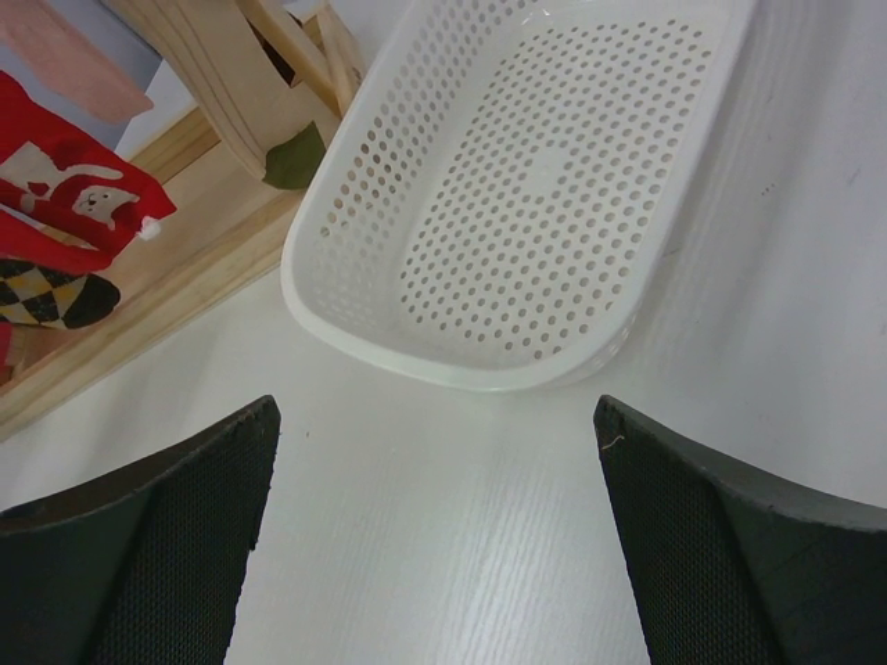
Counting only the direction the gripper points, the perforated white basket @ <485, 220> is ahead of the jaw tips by 239 millimetres.
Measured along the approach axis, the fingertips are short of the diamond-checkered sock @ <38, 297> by 226 millimetres.
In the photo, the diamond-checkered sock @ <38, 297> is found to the left of the gripper.
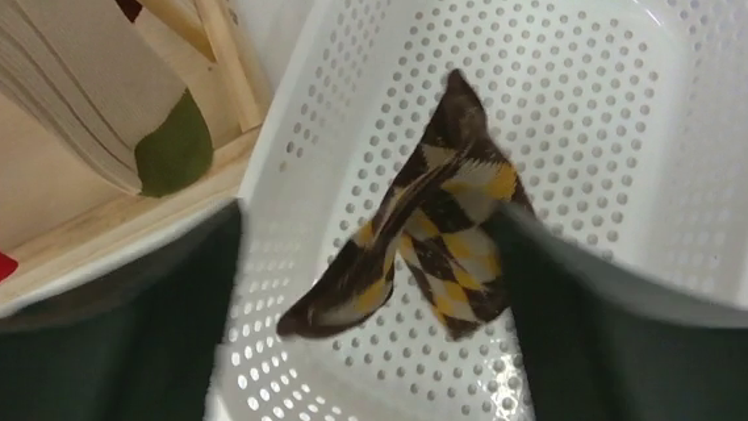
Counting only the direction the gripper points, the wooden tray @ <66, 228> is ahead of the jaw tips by 82 millimetres.
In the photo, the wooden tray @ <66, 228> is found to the left of the gripper.
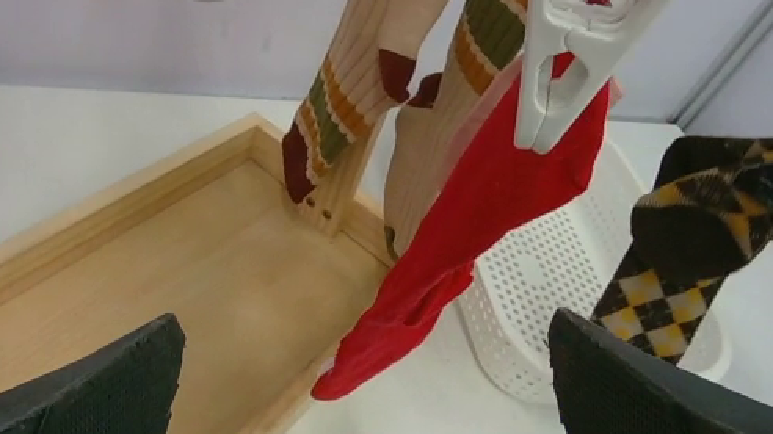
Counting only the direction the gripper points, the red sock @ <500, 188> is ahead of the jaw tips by 57 millimetres.
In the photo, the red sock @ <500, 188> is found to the right of the gripper.
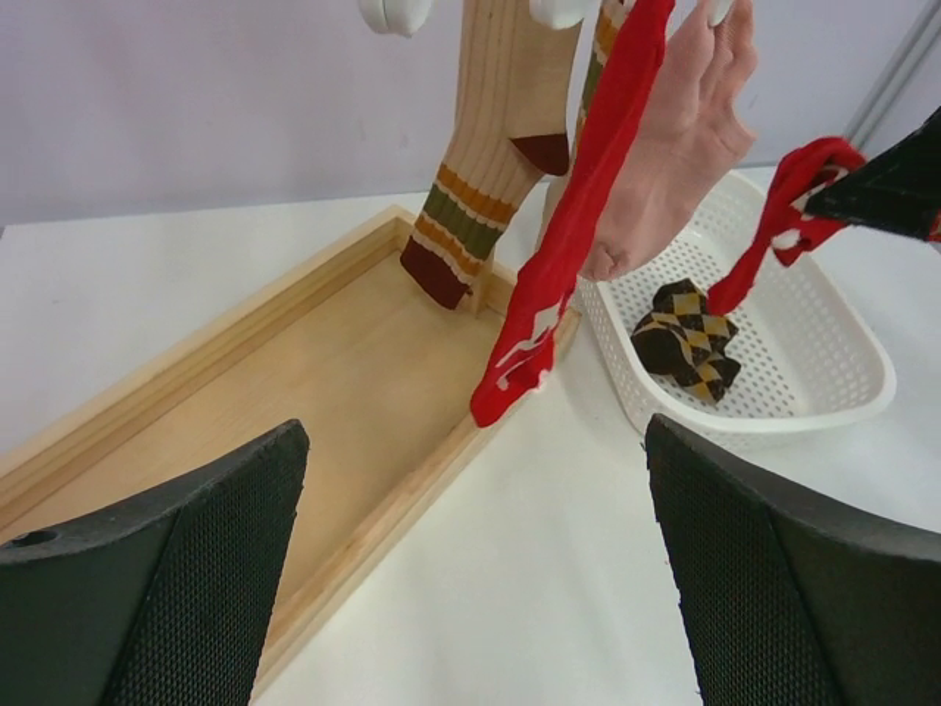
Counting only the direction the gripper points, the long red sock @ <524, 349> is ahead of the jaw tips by 118 millimetres.
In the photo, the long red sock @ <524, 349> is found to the right of the gripper.
